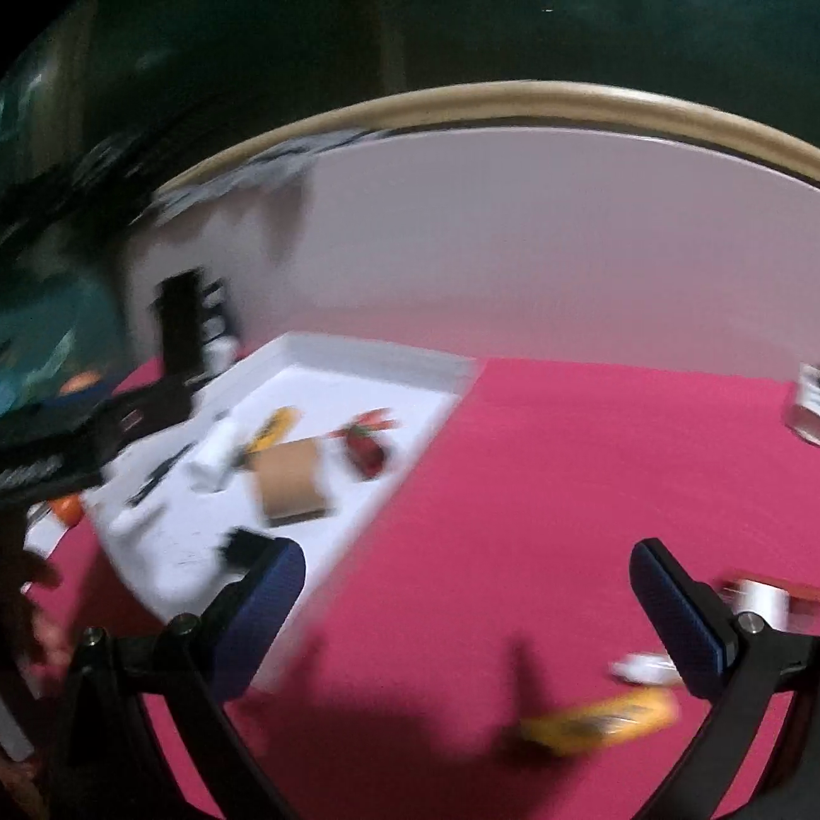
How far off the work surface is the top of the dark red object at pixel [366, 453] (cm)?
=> 2.8 cm
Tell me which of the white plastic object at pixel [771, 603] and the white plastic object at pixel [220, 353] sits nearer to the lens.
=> The white plastic object at pixel [771, 603]
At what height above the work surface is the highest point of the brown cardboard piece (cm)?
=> 5.2 cm
